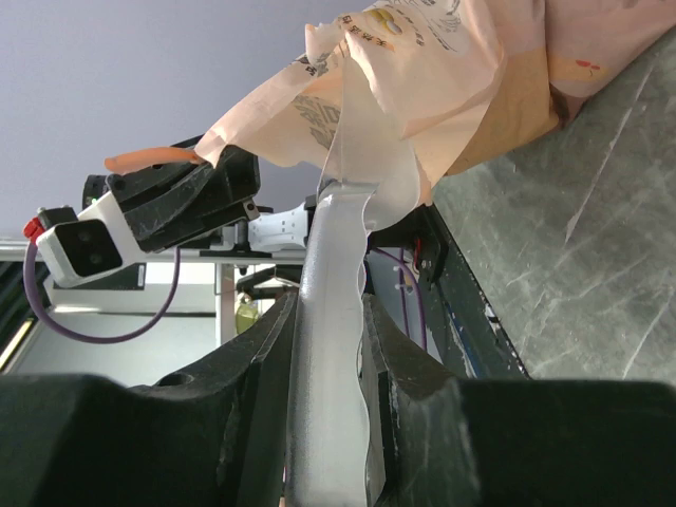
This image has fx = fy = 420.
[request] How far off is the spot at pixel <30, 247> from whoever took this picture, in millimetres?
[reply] 300 mm
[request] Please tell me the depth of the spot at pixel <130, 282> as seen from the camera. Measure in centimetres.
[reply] 103 cm
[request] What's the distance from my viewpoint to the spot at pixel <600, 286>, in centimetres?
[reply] 24 cm
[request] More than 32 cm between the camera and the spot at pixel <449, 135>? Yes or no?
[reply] no
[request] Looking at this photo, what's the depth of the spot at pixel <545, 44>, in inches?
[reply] 9 in
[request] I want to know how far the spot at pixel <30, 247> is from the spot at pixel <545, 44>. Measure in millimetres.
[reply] 366 mm
